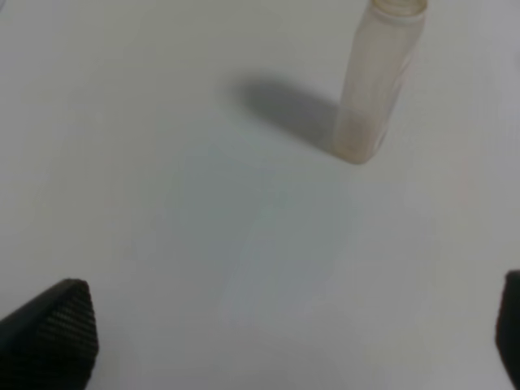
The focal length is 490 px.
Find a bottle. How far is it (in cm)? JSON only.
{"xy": [391, 28], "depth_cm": 34.6}
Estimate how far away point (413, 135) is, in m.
0.499
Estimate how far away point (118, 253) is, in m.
0.395
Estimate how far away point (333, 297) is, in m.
0.385
